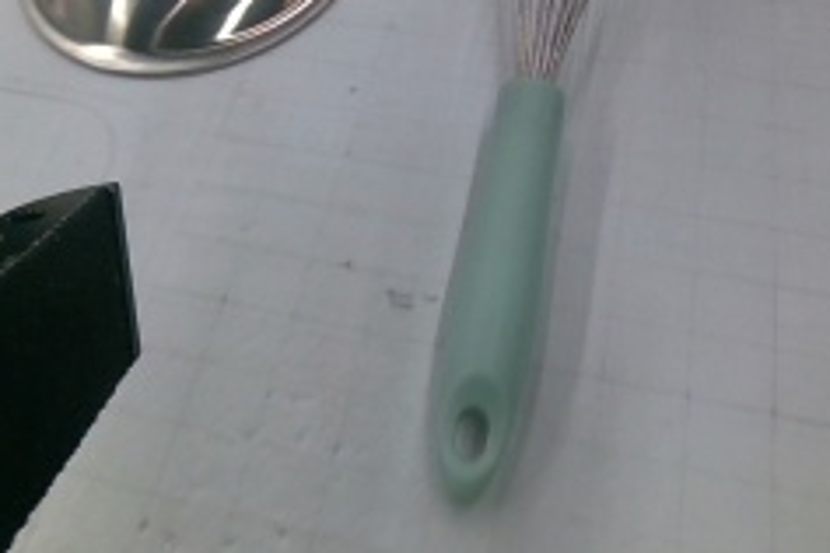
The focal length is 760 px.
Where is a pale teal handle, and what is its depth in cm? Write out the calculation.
Location: (499, 271)
Edge pixels: (457, 497), (540, 82)
Apparent span = sqrt((540 - 457)^2 + (497 - 82)^2) = 423 px
True span ≈ 12.7 cm
Depth = focal length * true span / apparent span = 760 * 12.7 / 423 = 22.8 cm
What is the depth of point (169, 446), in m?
0.220
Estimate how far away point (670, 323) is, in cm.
22.9
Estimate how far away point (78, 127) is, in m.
0.281
